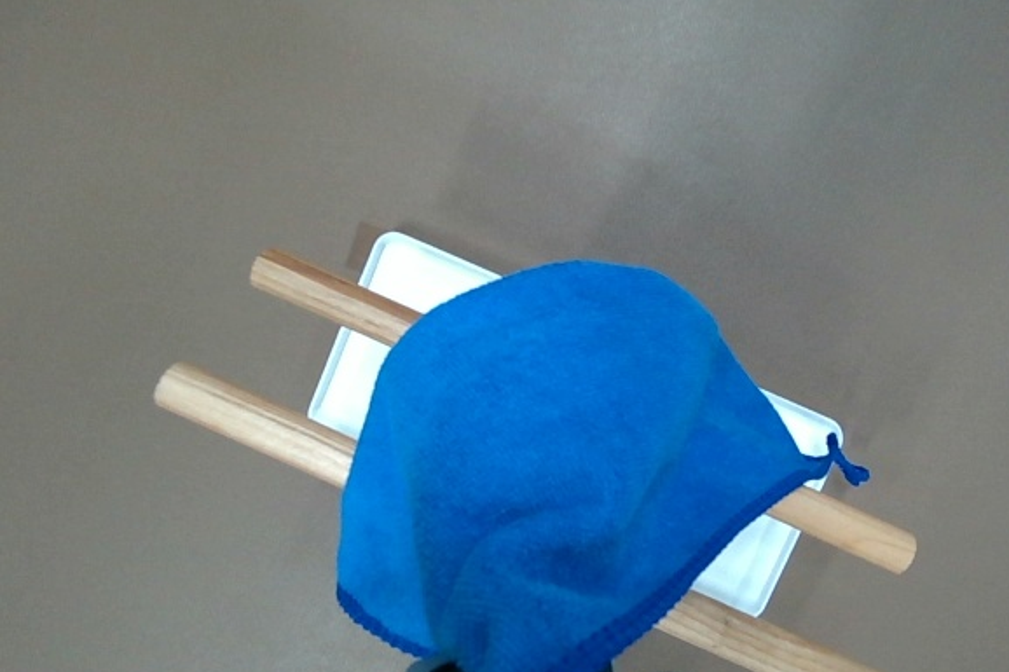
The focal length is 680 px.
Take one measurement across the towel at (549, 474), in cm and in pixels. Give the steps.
True size ≈ 12.0 cm
Edge pixels: (364, 626), (720, 335)
Size in the image = √((720 - 364)² + (626 - 335)²) = 460 px
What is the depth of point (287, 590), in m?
0.343
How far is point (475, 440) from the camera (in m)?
0.154
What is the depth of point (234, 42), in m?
0.329
